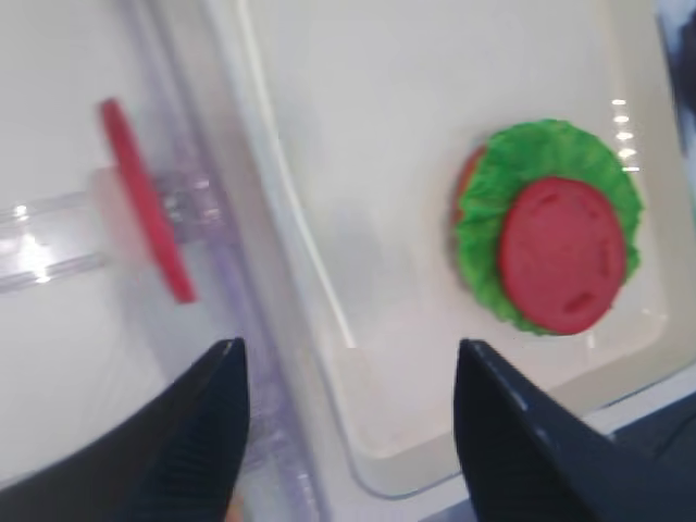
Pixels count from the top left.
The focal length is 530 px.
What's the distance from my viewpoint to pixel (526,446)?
It's 3.1 inches away.
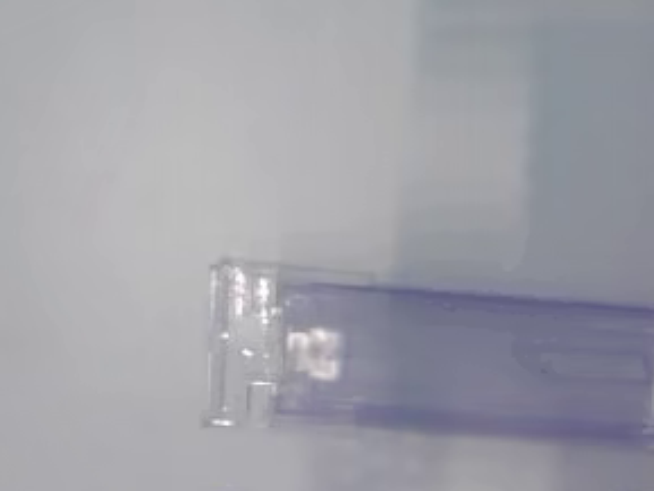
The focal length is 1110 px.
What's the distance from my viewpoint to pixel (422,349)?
It's 10.3 inches away.
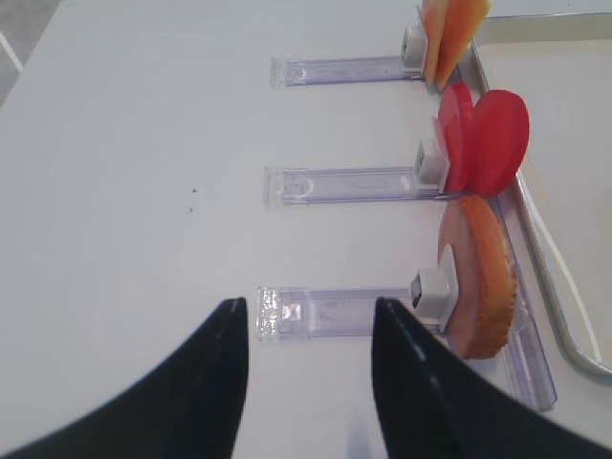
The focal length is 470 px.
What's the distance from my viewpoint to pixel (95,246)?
It's 14.9 inches away.
